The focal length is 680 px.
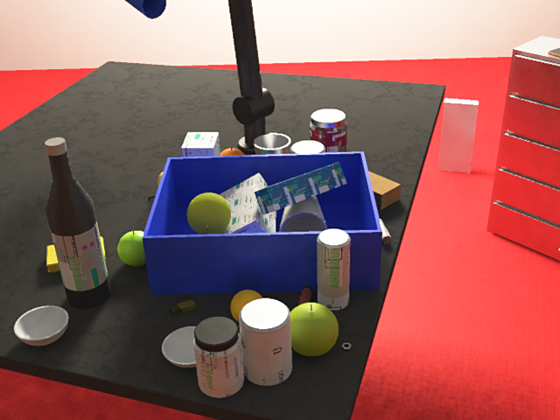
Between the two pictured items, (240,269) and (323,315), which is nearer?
(323,315)

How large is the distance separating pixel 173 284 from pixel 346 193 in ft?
1.438

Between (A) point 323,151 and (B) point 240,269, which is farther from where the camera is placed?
(A) point 323,151

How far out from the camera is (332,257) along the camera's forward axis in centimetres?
108.1

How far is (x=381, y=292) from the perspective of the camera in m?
1.180

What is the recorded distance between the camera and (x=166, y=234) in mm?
1320

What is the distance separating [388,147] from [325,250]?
65.7 cm

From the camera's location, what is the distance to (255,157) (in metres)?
1.382

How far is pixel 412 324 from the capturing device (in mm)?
2118

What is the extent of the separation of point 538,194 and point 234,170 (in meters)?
1.335

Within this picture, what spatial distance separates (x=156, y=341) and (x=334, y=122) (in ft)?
2.071

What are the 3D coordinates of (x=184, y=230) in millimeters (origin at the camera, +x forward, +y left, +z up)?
(1367, 193, -41)

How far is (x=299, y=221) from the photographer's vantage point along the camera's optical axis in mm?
1353

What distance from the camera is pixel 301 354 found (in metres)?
1.054

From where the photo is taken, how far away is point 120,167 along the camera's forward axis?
5.330 feet

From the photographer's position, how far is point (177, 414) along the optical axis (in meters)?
1.832

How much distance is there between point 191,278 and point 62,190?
266mm

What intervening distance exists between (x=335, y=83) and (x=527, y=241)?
3.071 ft

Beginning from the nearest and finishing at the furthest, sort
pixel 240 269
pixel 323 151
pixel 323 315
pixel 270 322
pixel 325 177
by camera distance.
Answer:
pixel 270 322
pixel 323 315
pixel 240 269
pixel 325 177
pixel 323 151

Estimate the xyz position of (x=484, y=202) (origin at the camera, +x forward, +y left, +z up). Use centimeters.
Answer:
(273.2, -81.5, 3.0)

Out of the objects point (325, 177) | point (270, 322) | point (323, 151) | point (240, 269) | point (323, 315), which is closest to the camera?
point (270, 322)

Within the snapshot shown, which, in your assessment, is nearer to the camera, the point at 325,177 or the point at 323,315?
the point at 323,315

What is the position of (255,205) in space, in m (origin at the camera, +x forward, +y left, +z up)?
(1.240, 0.044, 0.009)
